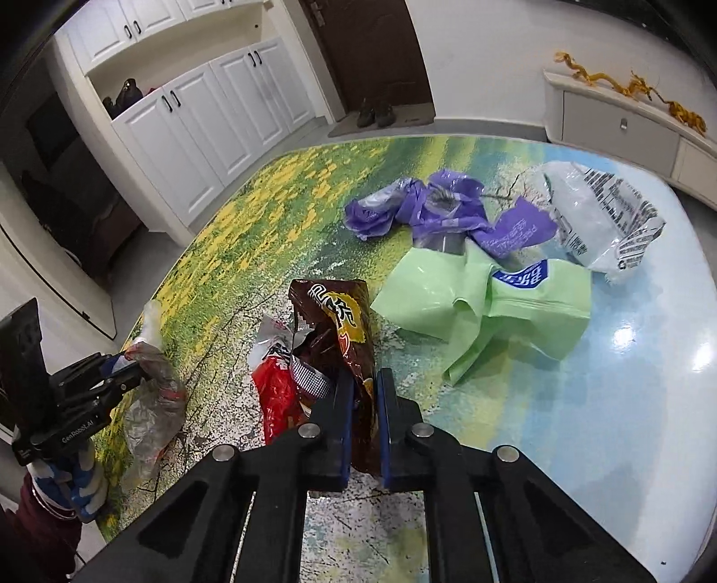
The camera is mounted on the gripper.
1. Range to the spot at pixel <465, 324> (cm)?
11.7 centimetres
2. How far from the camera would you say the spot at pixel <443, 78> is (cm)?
102.5 centimetres
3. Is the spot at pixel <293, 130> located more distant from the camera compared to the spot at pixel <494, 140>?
yes
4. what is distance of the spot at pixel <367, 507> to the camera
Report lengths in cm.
10.5 centimetres
